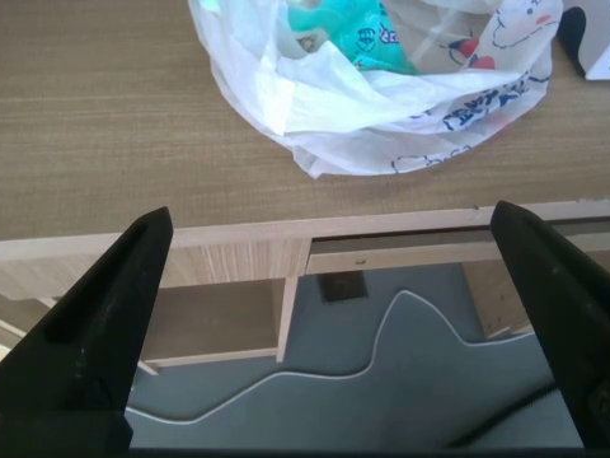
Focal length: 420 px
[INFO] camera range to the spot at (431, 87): 27.7 centimetres
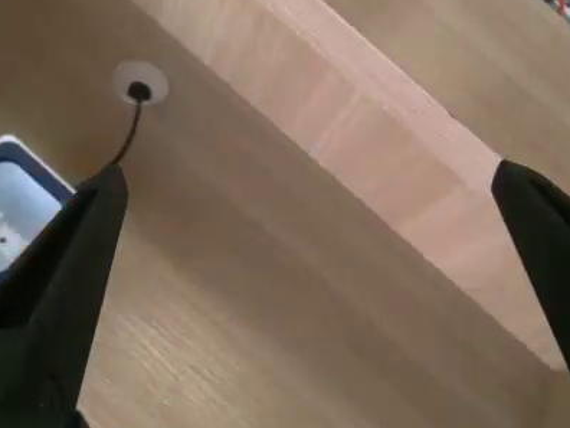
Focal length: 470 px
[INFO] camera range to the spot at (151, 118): 48.7 centimetres
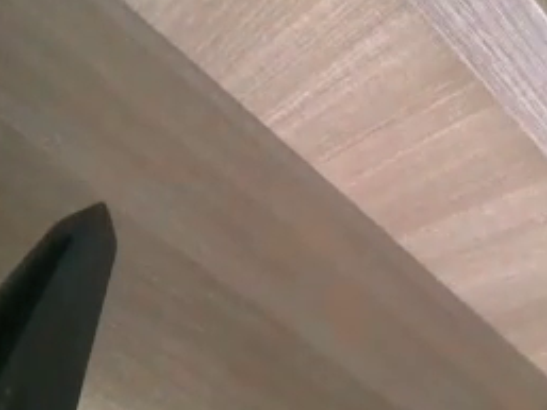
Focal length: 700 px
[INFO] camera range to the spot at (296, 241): 47.3 centimetres
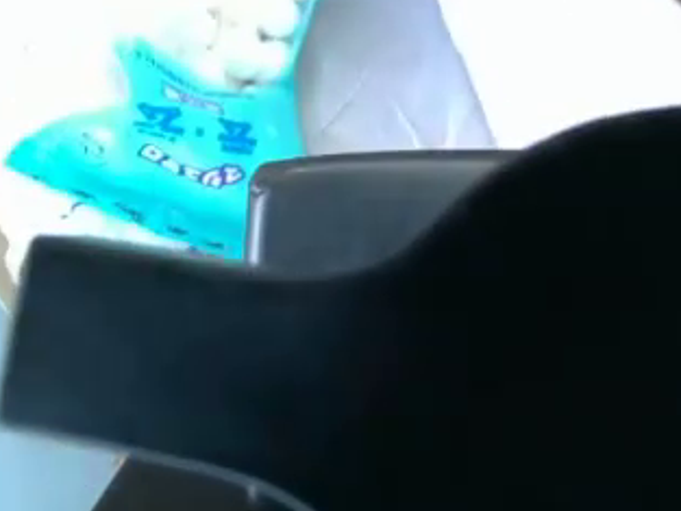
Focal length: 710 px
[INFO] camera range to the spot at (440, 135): 36.5 centimetres
